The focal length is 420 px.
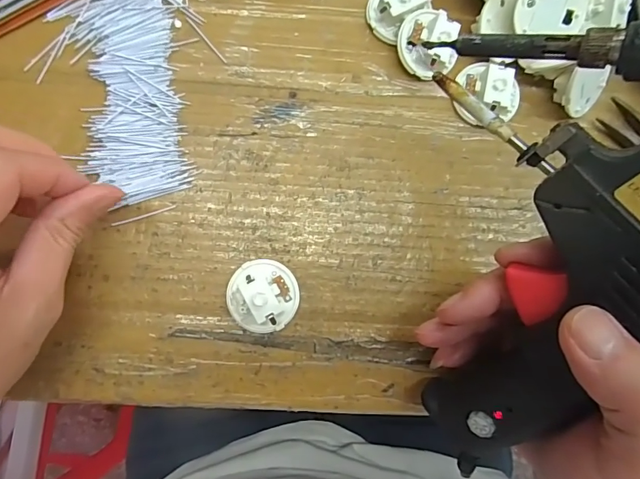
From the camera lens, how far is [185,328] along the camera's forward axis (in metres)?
0.23

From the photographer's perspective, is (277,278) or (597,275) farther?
(277,278)

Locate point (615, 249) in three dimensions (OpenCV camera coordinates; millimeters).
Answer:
(100, 3, 150)

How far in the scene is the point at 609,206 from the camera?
14.7cm

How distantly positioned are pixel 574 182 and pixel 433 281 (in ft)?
0.34

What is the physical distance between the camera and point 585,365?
0.490ft

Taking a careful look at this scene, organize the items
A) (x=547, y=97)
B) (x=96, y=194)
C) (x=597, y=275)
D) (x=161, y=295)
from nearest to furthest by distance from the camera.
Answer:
(x=597, y=275) < (x=96, y=194) < (x=161, y=295) < (x=547, y=97)

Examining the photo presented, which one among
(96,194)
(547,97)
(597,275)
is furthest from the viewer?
(547,97)

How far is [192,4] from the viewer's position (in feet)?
0.79

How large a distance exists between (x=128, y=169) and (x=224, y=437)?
271mm

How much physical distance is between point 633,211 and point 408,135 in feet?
0.41

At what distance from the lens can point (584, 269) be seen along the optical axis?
0.518 ft

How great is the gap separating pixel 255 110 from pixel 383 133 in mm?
76

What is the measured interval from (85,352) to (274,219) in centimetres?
12.4

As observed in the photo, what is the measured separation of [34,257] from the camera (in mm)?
170

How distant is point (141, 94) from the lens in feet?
0.75

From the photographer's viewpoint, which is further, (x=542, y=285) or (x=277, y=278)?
(x=277, y=278)

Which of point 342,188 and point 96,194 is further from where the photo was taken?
point 342,188

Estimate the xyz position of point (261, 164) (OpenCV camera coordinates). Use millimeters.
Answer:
(-34, -43, 239)

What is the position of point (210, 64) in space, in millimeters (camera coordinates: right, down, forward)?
(-64, -102, 239)

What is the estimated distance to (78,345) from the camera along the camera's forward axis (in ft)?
0.72

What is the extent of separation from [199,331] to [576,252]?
17.9 cm

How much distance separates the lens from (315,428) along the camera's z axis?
39.7cm
